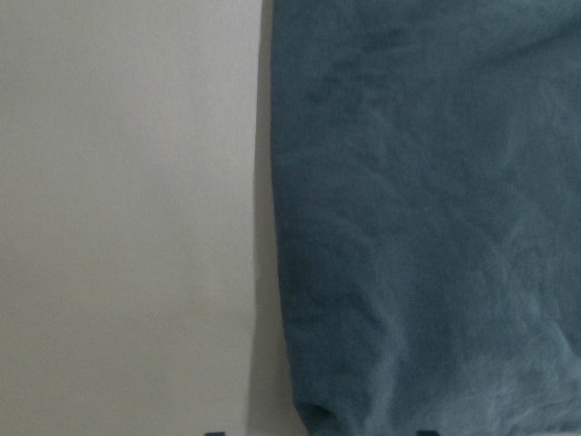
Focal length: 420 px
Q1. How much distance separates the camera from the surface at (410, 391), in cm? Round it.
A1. roughly 20 cm

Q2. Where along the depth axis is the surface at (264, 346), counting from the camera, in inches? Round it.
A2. roughly 8 in

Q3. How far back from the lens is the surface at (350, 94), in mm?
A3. roughly 220 mm

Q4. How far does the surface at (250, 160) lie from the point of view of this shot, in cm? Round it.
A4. roughly 20 cm

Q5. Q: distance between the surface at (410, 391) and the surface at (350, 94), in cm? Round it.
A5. roughly 15 cm

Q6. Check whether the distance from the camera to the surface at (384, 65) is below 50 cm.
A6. yes

